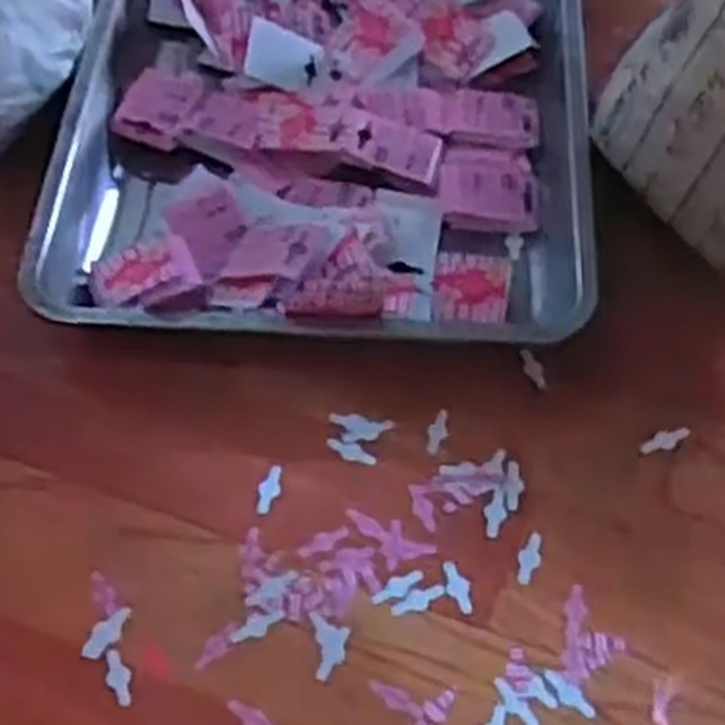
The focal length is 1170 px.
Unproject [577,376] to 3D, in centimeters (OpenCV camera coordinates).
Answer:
(13.0, 0.9, 70.4)

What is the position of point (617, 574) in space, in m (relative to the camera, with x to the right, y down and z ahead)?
(0.139, 0.116, 0.632)

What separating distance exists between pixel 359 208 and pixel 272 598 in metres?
0.274

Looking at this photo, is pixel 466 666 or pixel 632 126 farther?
pixel 632 126

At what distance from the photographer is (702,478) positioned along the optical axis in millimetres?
668

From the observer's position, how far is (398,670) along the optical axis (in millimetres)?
594

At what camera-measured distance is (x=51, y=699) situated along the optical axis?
1.912ft

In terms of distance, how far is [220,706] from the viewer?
586 millimetres

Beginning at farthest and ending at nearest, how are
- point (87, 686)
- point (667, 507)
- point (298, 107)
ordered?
point (298, 107) > point (667, 507) > point (87, 686)

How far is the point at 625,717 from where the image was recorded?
0.576m

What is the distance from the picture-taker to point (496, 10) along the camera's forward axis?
87.1cm

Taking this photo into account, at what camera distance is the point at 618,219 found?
741mm

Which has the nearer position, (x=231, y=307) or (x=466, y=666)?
(x=466, y=666)

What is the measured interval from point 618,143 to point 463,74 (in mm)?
156

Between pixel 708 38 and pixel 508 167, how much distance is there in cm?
21.2

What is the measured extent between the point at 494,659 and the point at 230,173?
1.246ft

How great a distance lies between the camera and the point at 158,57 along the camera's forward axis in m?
0.885

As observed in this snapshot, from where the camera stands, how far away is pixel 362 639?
60.7 cm

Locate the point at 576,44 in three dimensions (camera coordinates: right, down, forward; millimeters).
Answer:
(148, -219, 816)

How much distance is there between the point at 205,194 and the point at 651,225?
28.9 centimetres

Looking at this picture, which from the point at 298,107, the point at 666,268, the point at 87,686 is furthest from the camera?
the point at 298,107

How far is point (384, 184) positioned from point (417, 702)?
1.210 ft

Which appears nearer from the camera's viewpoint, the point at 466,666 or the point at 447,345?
the point at 466,666
